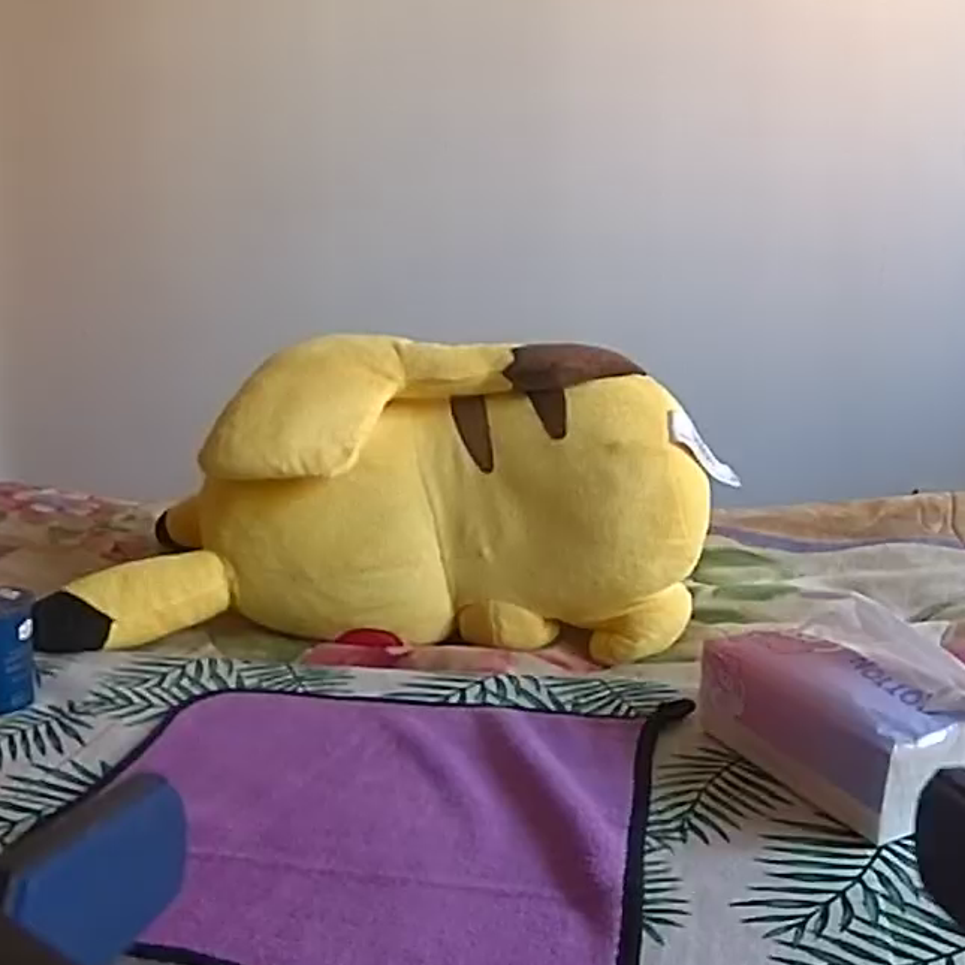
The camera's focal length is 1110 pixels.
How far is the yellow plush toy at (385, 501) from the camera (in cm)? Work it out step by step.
Physical span ≈ 21.3 cm
Edge pixels: (383, 630), (389, 339)
Apparent span = √((389 - 383)² + (630 - 339)²) = 291 px
Depth = focal length · physical span / apparent span = 1110 · 21.3 / 291 = 81.2 cm
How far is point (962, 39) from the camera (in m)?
1.55
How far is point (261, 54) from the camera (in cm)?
170.9
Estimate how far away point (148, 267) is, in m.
1.83
